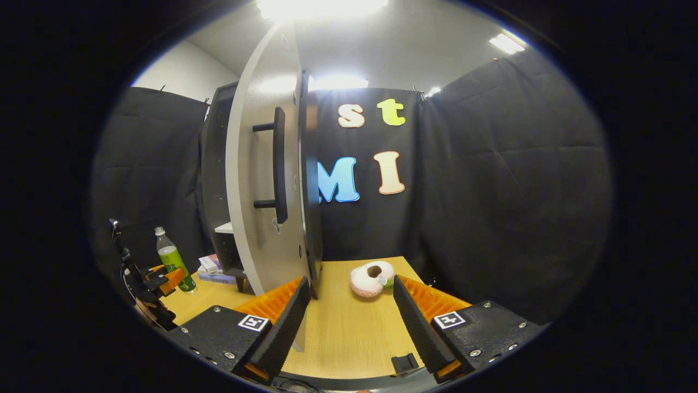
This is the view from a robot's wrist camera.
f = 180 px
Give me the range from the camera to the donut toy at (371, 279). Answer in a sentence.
It's about 604 mm away.
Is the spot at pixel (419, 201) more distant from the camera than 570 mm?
yes
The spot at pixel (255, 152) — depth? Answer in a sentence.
That's 164 mm.
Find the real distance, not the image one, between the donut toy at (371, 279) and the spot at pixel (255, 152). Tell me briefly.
Straight line: 626 mm.
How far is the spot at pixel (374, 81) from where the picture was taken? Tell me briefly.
Somewhere near 2031 mm.
